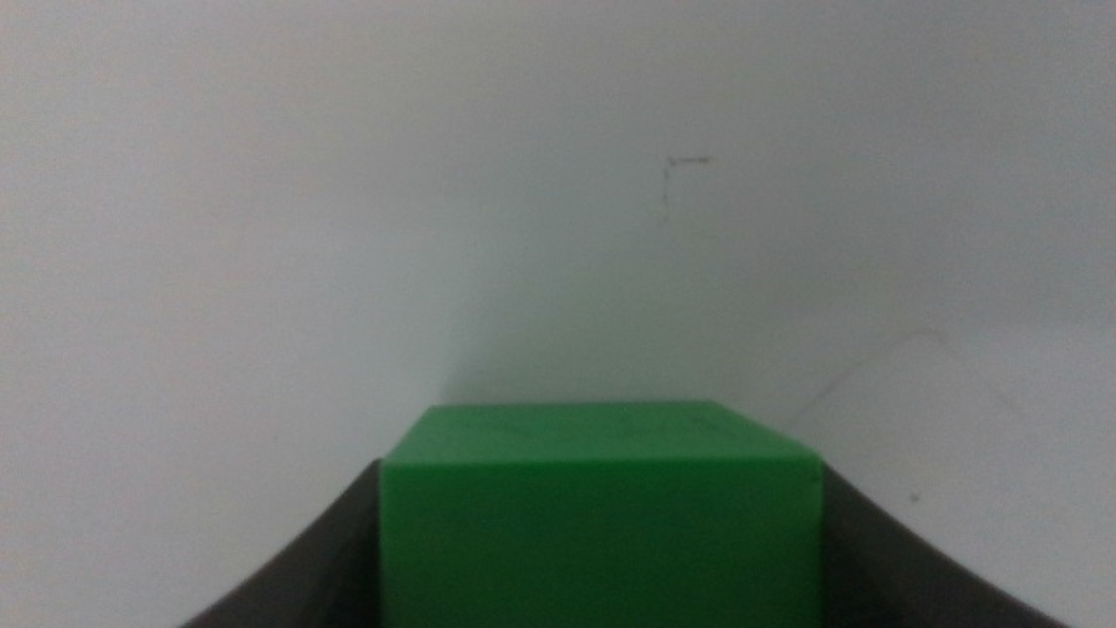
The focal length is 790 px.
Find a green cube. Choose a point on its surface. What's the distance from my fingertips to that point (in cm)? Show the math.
Where the fingertips would meet: pixel (591, 507), depth ≈ 11.9 cm
Green cube: pixel (611, 515), depth ≈ 9.6 cm
Forward = object depth - fingertip depth = 9.6 - 11.9 = -2.3 cm
Right of the fingertips ≈ 0.2 cm
Down from the fingertips ≈ -0.5 cm
Straight-line distance = √(forward² + right² + down²) = √((-2.3)² + 0.2² + (-0.5)²) = 2.4 cm
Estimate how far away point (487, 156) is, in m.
0.153
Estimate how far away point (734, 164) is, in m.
0.156
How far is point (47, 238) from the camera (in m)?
0.148
